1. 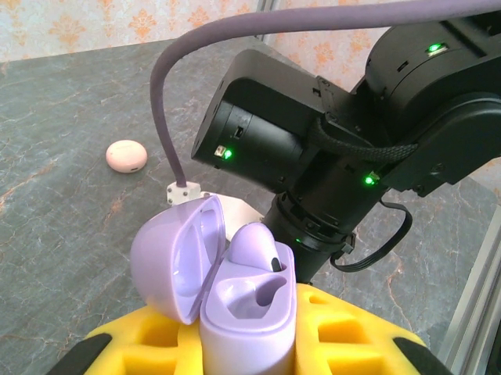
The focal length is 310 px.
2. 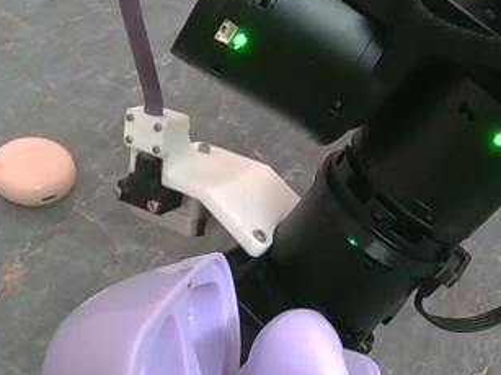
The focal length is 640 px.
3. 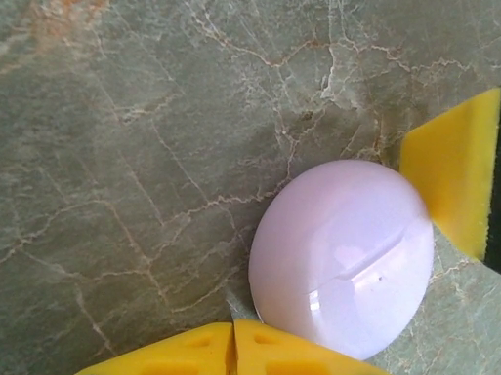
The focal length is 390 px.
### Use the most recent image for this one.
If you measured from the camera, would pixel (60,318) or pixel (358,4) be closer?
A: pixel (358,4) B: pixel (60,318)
B

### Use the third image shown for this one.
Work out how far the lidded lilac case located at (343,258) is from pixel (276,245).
0.014 m

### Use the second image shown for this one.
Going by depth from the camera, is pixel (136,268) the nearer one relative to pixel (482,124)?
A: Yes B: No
B

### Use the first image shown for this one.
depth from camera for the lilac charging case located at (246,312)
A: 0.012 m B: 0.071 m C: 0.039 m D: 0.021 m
B

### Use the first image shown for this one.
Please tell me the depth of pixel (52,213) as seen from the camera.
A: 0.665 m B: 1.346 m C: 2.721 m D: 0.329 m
D

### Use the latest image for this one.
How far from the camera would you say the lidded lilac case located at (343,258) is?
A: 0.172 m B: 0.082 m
B

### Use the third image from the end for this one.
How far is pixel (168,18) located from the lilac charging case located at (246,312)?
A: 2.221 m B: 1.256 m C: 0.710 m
C

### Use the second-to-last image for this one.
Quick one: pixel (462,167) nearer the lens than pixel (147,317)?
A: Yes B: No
B

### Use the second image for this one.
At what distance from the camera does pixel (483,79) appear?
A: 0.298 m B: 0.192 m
B

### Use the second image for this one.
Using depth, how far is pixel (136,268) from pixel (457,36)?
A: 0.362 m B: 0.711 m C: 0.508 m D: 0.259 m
D

